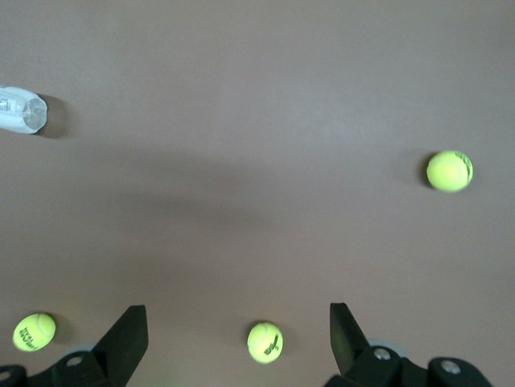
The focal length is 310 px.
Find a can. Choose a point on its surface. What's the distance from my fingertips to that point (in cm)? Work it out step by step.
Where the fingertips would meet: pixel (238, 308), depth ≈ 16.4 cm
Can: pixel (21, 110), depth ≈ 51.0 cm
Ahead = object depth - fingertip depth = 51.0 - 16.4 = 34.6 cm
Right of the fingertips ≈ -38.3 cm
Down from the fingertips ≈ -19.8 cm
Straight-line distance = sqrt(ahead^2 + right^2 + down^2) = sqrt(34.6^2 + (-38.3)^2 + (-19.8)^2) = 55.3 cm
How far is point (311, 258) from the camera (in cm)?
59.3
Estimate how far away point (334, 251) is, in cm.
58.8
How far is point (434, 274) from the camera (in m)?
0.585
